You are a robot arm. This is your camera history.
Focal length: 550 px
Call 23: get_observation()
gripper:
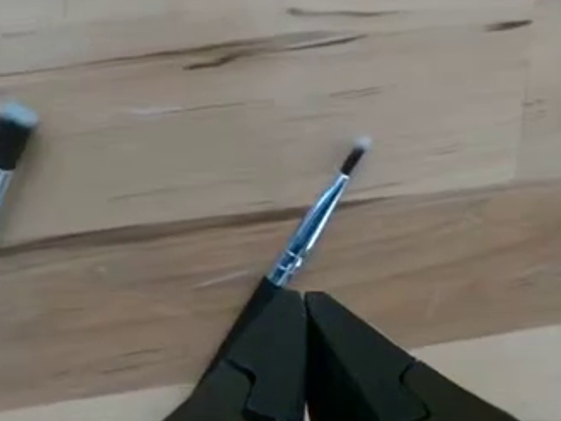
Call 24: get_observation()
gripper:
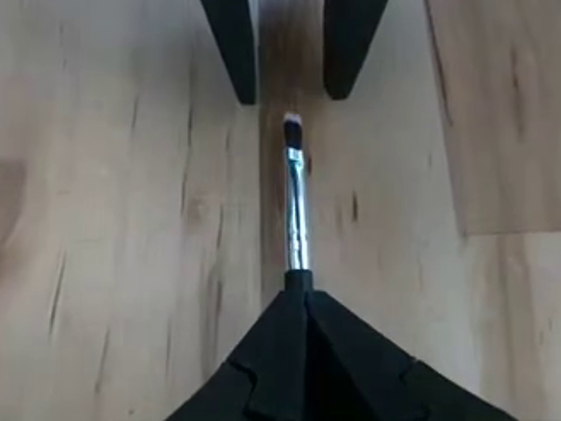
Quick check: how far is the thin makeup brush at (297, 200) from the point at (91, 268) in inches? 1.9
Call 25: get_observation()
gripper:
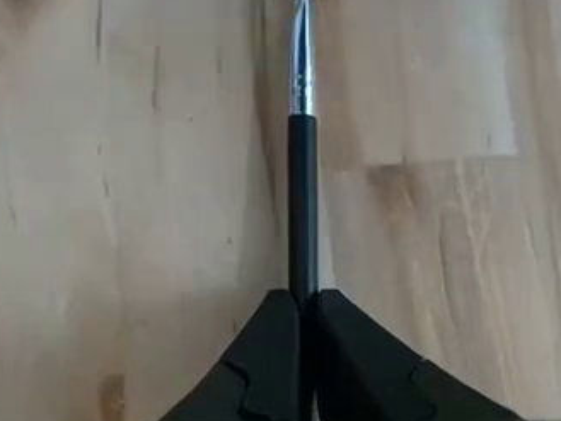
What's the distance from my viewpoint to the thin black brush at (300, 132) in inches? 4.6
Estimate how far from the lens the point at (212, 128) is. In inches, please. 4.7
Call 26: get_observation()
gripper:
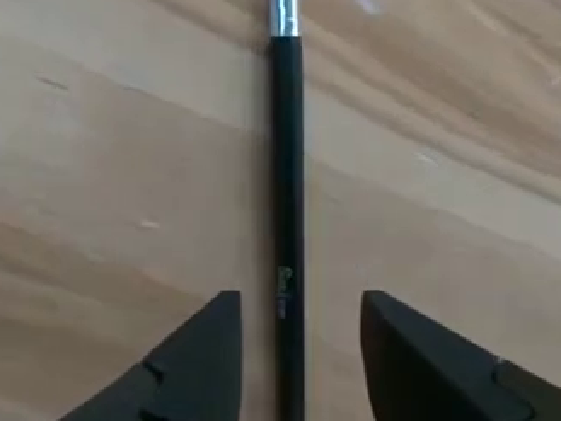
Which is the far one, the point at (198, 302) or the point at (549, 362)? point at (549, 362)
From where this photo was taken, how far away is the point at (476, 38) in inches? 4.8
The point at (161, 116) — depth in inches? 4.4
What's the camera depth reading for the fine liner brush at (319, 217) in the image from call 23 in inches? 5.2
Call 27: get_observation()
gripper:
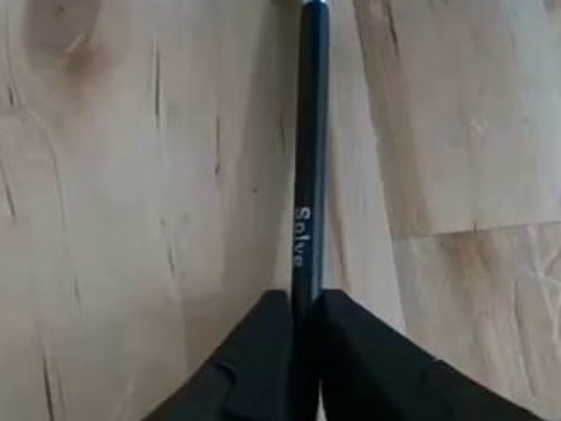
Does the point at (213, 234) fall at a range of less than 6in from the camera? yes
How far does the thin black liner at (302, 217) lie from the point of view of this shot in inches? 3.9
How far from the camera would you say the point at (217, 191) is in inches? 4.0
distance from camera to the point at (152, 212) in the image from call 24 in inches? 5.1
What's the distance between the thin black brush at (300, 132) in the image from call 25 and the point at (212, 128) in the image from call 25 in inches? 0.7
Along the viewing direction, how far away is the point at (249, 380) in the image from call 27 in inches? 2.7
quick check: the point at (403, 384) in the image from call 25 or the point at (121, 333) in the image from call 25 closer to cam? point at (403, 384) in the image from call 25
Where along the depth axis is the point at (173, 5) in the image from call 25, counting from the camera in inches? 4.9
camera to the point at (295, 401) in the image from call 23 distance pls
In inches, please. 2.5
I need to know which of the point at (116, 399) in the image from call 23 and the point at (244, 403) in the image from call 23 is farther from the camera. point at (116, 399) in the image from call 23
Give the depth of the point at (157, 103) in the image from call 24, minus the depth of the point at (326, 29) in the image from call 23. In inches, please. 0.9
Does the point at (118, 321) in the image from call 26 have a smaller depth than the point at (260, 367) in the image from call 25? no
